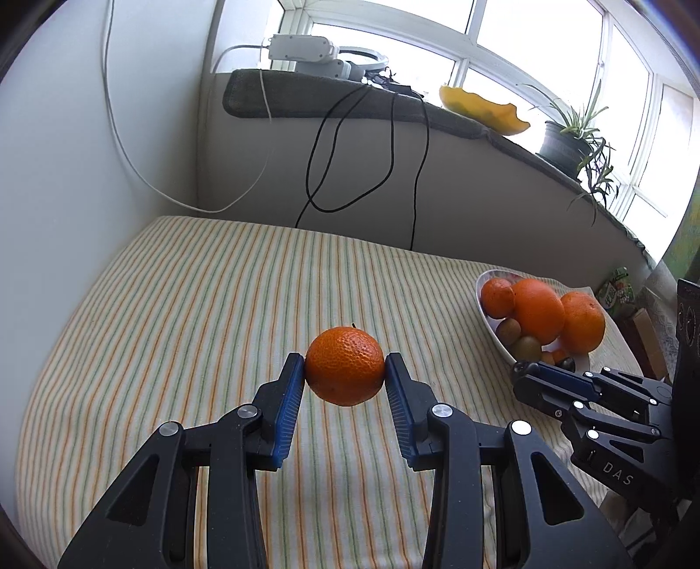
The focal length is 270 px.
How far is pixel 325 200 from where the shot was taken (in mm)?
431

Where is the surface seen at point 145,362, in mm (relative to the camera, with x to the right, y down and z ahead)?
(-145, 52, 151)

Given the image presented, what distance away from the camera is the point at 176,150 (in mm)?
298

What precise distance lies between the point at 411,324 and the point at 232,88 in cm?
41.6

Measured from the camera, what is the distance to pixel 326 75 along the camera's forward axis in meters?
0.333

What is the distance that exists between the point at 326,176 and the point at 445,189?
0.693ft

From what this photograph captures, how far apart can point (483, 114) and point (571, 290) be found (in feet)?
1.214

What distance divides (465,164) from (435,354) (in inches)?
13.94

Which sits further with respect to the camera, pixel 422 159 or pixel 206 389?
pixel 422 159

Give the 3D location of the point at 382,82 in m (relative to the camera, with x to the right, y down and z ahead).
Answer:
(0.083, -0.468, 0.465)

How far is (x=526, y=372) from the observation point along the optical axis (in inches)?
5.65

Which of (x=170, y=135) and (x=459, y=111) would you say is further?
(x=459, y=111)

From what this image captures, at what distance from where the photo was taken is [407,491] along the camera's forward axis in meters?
0.128

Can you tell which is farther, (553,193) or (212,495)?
(553,193)

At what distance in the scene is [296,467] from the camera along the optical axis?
0.130 m

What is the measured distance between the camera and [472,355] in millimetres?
227

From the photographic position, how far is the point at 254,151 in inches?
14.63

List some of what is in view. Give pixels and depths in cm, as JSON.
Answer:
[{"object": "round orange mandarin", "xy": [344, 366], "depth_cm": 10.7}, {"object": "striped cloth", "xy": [197, 315], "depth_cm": 19.5}]
